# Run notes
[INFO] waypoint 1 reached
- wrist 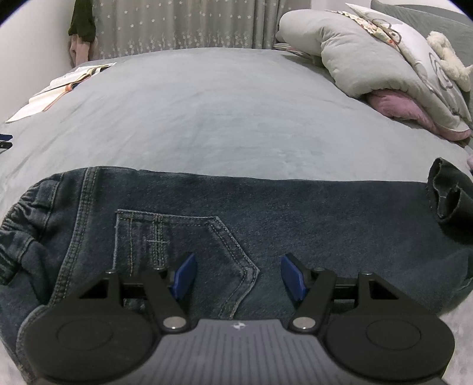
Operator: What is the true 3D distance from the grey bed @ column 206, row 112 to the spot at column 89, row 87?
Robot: 60.4cm
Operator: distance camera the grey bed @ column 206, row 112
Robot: 37.8cm
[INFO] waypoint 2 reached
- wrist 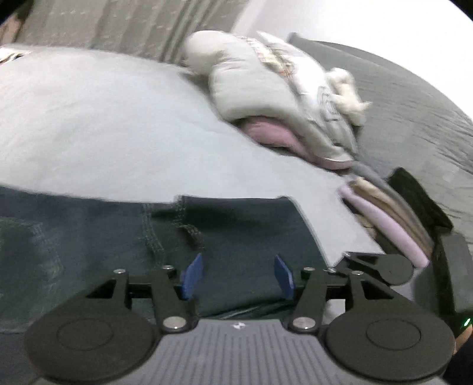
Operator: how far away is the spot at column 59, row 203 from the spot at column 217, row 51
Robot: 82.7cm
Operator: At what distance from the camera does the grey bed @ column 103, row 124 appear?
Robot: 36.5cm
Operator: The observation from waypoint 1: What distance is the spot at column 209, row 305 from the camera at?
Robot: 13.9cm
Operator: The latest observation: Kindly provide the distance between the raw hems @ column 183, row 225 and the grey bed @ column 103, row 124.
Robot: 31.3cm
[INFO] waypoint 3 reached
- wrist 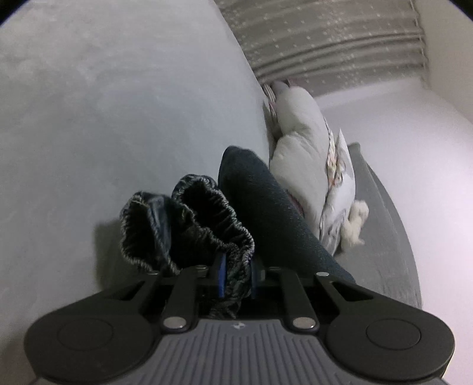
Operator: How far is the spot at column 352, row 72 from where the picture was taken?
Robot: 195.2cm
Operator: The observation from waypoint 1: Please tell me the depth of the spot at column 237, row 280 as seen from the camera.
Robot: 15.1cm
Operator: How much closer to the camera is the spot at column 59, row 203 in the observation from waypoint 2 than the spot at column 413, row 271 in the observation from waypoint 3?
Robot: 75.8cm
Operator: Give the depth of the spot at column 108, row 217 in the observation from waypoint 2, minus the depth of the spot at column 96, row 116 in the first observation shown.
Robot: -18.2cm
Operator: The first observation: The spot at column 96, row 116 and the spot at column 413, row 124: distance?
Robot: 86.4cm
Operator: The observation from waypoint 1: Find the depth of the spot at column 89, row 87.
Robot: 59.3cm
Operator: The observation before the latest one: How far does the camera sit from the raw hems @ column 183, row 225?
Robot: 23.1cm
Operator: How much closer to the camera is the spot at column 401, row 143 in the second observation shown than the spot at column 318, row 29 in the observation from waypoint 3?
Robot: 88.6cm
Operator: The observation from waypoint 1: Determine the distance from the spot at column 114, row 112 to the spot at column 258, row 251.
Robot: 43.1cm
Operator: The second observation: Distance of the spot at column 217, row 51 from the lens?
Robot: 71.9cm
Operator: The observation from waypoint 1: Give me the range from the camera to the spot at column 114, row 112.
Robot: 39.1cm
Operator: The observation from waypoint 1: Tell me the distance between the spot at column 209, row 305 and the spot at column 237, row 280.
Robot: 2.7cm
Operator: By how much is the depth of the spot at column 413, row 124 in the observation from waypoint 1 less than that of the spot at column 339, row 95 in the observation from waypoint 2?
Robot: 24.6cm
